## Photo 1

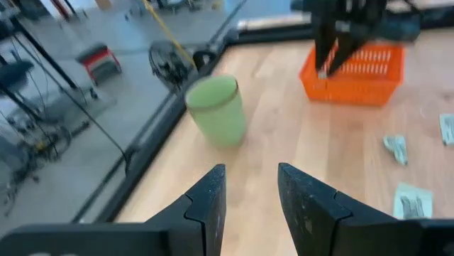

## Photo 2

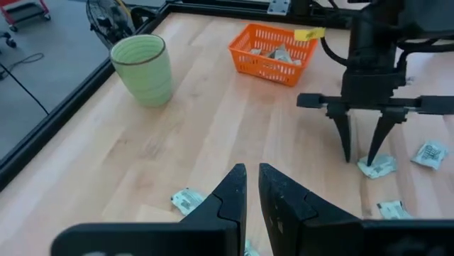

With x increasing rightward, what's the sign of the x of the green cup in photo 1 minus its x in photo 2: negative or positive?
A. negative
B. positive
B.

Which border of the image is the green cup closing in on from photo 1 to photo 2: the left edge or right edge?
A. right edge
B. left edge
B.

